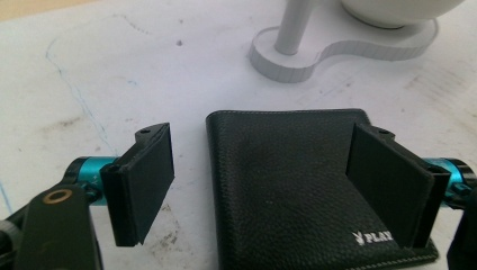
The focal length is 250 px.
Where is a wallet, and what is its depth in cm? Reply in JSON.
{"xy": [329, 196], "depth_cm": 13.6}
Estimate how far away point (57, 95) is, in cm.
16.5
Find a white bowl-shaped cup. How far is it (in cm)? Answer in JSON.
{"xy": [385, 14], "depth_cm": 21.9}
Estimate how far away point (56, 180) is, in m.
0.133
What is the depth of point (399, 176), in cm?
7.4
